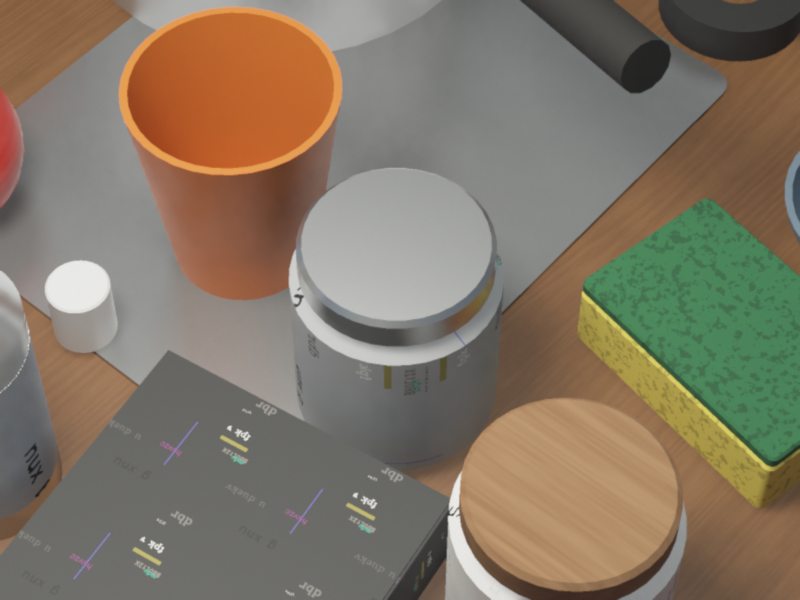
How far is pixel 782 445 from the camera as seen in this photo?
76.2 cm

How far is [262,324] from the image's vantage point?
835 mm

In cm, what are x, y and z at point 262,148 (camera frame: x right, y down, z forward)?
(-5.6, -6.2, 85.4)

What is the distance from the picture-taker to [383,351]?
730 millimetres

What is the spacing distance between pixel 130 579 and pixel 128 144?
0.757 feet

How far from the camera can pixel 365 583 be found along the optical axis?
2.386 feet

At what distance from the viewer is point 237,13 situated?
80.5 centimetres

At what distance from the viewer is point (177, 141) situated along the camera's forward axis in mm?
835

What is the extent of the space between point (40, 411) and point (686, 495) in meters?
0.24

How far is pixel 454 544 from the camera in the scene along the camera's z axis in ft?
2.27

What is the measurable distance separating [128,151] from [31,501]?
0.18m

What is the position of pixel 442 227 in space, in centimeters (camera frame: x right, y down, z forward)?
(1.5, -2.6, 74.1)

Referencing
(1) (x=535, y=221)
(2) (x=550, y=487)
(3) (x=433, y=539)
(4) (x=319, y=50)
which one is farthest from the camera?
(1) (x=535, y=221)

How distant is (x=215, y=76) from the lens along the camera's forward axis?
2.709 ft

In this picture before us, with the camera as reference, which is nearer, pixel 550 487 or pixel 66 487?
pixel 550 487

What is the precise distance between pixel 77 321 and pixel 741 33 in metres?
0.32

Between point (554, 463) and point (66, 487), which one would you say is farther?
point (66, 487)
